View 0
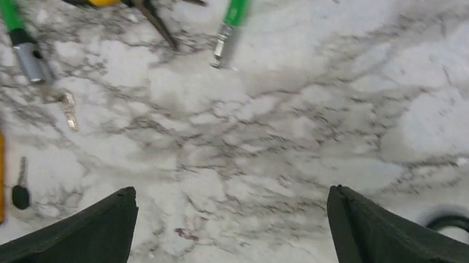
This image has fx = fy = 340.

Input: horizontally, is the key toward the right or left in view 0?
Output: left
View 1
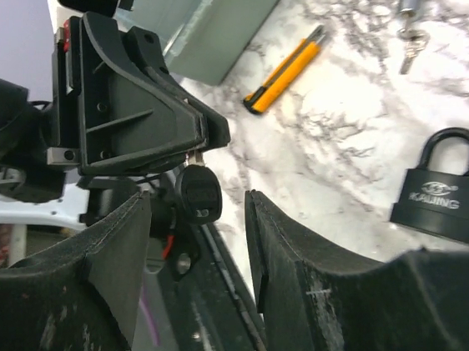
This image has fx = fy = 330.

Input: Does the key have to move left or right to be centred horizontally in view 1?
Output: left
